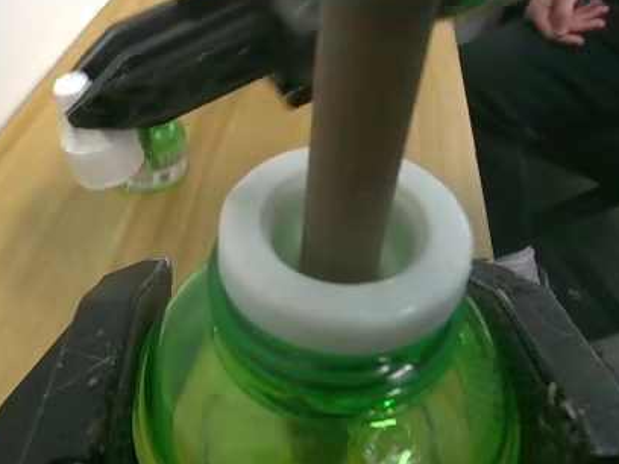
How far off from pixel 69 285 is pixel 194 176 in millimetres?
96

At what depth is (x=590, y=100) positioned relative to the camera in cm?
96.8

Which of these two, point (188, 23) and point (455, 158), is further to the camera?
point (455, 158)

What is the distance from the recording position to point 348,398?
63 millimetres

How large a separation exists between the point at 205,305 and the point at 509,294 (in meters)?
0.038

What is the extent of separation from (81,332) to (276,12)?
0.477ft

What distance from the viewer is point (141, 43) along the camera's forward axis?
19.4 cm

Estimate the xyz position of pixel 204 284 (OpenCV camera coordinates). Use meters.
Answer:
(-0.013, 0.006, 0.069)

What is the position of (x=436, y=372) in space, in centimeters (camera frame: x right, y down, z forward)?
(1.3, 1.5, 6.6)

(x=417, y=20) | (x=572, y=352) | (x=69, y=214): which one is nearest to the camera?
(x=417, y=20)

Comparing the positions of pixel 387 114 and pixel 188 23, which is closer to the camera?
pixel 387 114

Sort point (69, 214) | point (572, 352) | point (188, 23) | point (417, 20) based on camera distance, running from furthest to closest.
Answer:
1. point (69, 214)
2. point (188, 23)
3. point (572, 352)
4. point (417, 20)

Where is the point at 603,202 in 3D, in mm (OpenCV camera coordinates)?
(476, -49, 1027)

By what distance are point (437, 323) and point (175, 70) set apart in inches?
6.05

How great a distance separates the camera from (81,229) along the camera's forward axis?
29.1 centimetres

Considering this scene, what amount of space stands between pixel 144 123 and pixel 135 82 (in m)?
0.018

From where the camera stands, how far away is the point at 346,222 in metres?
0.058

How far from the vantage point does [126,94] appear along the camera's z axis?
0.633 feet

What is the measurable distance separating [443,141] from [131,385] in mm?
335

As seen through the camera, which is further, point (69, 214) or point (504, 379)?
point (69, 214)

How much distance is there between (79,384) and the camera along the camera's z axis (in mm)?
62

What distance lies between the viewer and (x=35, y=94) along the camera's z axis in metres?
0.378

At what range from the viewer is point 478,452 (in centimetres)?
6.8
